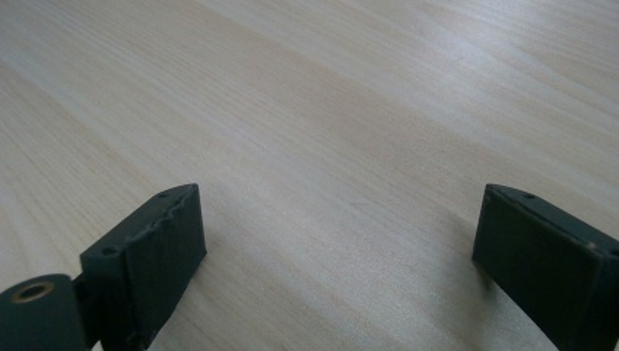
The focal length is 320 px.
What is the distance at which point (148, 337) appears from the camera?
0.06 meters

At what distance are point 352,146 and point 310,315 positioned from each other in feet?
0.20

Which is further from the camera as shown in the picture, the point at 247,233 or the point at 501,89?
the point at 501,89

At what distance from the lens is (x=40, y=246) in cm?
10.4

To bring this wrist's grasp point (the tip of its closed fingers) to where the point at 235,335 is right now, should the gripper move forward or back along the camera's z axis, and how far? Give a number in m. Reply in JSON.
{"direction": "back", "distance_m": 0.020}

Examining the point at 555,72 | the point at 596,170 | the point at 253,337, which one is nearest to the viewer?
the point at 253,337

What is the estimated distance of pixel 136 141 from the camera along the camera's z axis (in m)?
0.12

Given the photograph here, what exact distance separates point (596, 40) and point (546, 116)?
0.06 meters

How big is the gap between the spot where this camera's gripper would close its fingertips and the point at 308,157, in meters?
0.02

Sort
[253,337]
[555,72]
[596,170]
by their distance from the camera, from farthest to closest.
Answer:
[555,72] > [596,170] > [253,337]

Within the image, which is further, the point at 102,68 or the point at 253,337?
the point at 102,68

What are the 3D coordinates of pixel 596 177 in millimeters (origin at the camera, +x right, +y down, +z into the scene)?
(106, 1, 116)

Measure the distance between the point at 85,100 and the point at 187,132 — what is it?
0.162 ft

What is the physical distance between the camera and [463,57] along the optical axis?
14.4cm

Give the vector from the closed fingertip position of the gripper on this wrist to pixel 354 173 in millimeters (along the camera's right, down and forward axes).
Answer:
(8, -7, 4)

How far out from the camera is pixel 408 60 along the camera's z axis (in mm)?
143

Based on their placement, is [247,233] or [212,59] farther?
[212,59]

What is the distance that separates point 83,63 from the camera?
143 millimetres

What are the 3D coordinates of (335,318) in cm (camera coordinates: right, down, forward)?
(0.8, 4.3, 9.4)

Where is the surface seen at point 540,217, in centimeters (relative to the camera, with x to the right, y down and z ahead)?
(5.0, 0.9, 6.8)

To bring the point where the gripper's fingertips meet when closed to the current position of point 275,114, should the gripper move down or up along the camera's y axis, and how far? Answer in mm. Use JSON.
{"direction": "up", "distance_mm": 31}

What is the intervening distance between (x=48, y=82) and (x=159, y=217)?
118mm

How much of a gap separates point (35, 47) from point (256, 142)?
0.392 feet

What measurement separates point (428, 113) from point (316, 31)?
6.7 cm

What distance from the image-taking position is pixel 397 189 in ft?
0.37

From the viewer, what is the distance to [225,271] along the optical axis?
101 millimetres

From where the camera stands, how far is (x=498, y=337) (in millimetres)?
92
